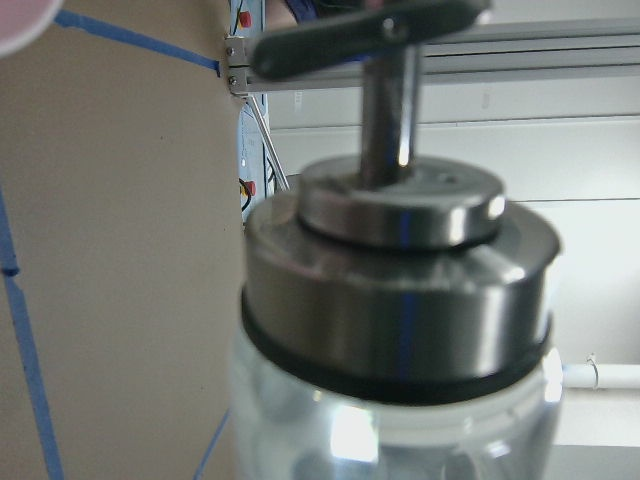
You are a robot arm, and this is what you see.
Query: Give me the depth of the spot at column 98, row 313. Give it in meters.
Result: 0.296 m.
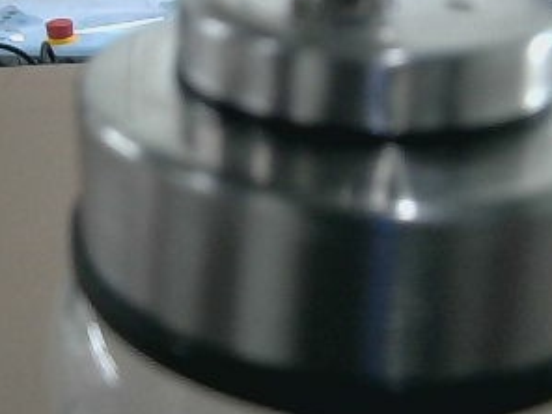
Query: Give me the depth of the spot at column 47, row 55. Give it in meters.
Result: 0.854 m.
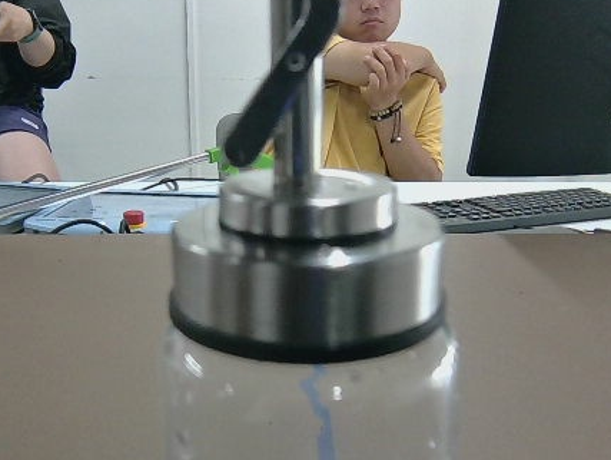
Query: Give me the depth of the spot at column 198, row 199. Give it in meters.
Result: 1.119 m.
